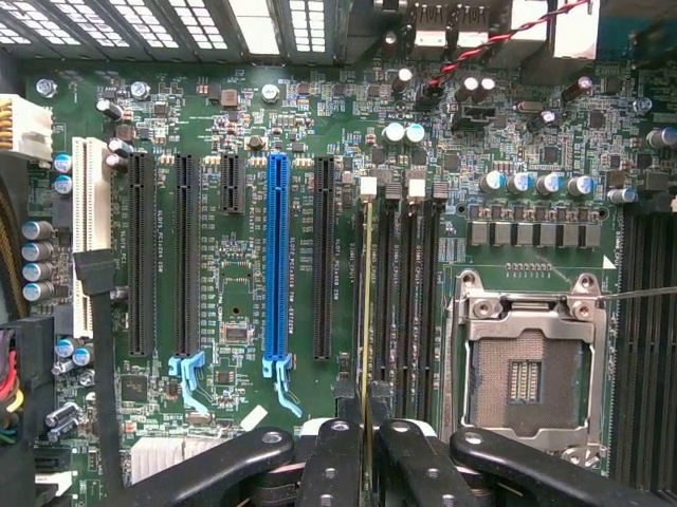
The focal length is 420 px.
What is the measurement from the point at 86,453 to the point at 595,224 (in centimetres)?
26.1

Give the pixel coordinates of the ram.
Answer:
[367, 306]

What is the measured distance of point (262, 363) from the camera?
7.20 inches

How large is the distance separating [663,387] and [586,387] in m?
0.04

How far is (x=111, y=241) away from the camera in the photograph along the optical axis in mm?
189

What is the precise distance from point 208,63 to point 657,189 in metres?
0.21

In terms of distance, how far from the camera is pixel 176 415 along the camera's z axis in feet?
0.64

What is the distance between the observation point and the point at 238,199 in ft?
0.60

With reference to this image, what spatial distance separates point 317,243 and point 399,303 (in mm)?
46

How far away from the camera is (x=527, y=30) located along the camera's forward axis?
0.14 m

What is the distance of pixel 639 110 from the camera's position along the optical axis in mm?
190

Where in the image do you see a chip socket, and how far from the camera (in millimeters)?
(527, 373), 193 millimeters

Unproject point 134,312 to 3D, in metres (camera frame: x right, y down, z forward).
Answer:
(-0.090, 0.024, 0.185)

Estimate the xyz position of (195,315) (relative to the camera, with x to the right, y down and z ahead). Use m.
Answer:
(-0.065, 0.026, 0.189)

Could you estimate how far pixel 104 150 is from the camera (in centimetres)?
18.0

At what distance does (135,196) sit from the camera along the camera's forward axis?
0.18 m
